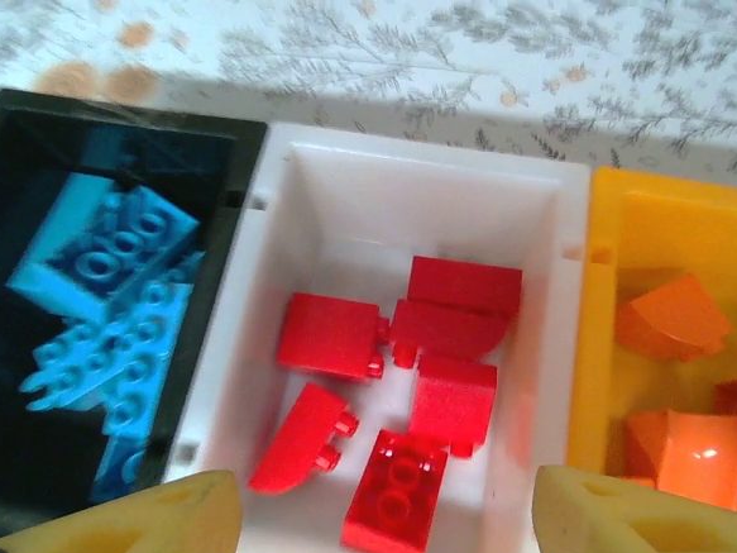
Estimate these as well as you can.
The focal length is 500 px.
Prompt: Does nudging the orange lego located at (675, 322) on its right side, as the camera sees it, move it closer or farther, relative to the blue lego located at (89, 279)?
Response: Closer.

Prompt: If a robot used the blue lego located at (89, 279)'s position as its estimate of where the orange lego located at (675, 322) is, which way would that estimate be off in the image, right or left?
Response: Left.

